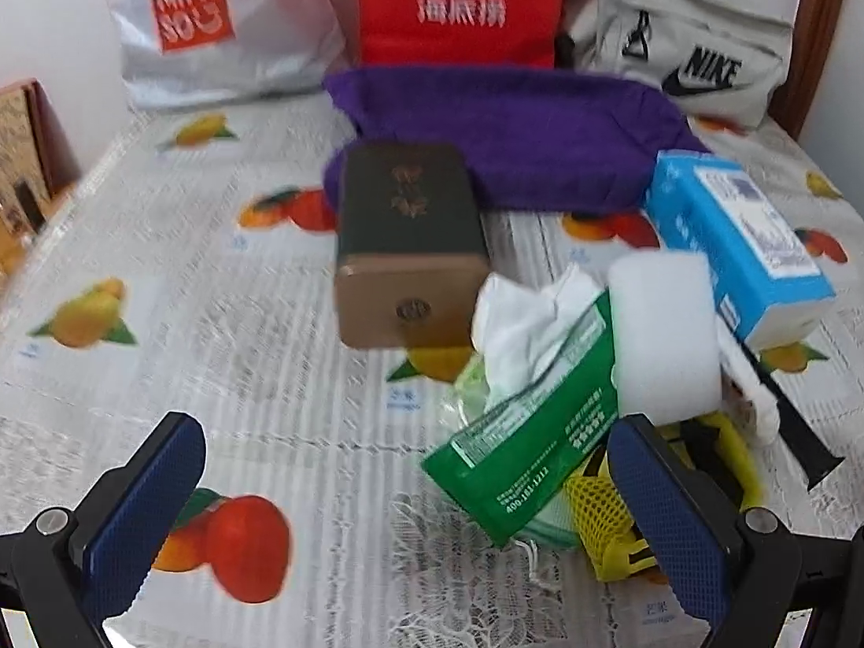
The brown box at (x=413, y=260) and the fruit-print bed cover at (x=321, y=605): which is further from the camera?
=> the brown box
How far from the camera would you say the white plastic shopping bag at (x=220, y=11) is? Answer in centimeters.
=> 38.7 centimeters
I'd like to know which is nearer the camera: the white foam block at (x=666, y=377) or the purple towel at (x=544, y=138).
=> the white foam block
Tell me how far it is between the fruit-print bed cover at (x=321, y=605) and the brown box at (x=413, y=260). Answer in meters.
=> 0.169 meters
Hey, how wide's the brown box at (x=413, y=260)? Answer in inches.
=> 2.9 inches
